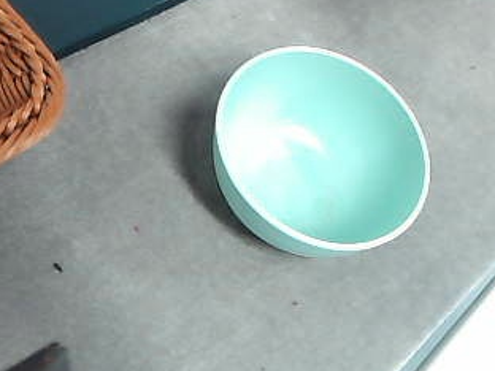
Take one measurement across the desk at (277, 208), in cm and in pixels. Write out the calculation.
Actual size ≈ 25.7 cm
Edges: (102, 43), (429, 351)
Apparent size = √((429 - 102)² + (351 - 43)²) = 449 px
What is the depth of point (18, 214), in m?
0.352
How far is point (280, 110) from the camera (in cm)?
43.2
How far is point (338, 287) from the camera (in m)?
0.402
